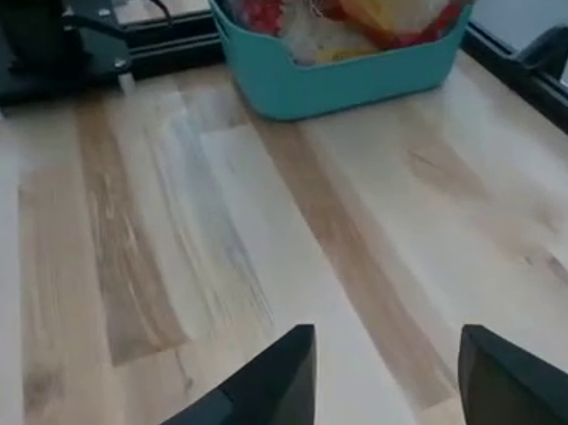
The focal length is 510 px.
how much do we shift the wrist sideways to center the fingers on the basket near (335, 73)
1.7cm left.
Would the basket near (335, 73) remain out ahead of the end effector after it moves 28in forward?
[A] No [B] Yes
A
